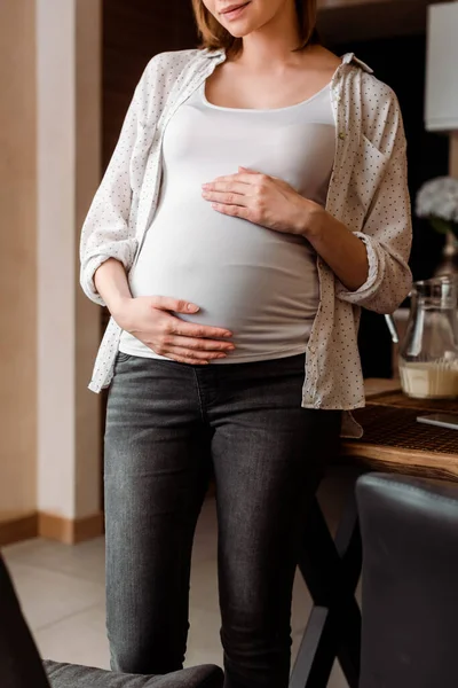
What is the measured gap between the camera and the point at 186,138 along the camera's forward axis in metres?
1.31

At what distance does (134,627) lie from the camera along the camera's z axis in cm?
123

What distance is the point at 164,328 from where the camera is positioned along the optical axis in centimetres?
122

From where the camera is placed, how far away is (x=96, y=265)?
4.37 ft

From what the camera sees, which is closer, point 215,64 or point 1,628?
point 1,628

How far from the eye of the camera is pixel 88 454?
133 inches

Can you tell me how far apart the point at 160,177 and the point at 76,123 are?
1.99 m

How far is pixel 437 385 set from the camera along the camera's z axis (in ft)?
6.15

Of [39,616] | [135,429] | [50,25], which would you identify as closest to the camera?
[135,429]

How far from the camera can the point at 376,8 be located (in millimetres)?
4227

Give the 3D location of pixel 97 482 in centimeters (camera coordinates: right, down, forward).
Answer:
(-48, 50, 342)

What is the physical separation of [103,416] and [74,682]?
256cm

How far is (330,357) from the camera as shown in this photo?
1.27m

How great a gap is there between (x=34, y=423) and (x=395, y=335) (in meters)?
1.83

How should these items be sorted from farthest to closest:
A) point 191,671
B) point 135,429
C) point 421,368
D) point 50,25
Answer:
point 50,25 > point 421,368 > point 135,429 > point 191,671

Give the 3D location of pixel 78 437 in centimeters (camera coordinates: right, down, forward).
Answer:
(-53, 33, 332)

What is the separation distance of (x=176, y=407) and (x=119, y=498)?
0.15 metres

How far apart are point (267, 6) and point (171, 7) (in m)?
2.84

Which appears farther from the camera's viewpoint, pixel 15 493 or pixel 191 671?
pixel 15 493

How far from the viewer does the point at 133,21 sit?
3.67m

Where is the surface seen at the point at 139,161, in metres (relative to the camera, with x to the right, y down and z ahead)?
(-0.13, -0.27, 1.37)

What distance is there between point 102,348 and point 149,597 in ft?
1.17

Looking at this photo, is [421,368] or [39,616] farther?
[39,616]
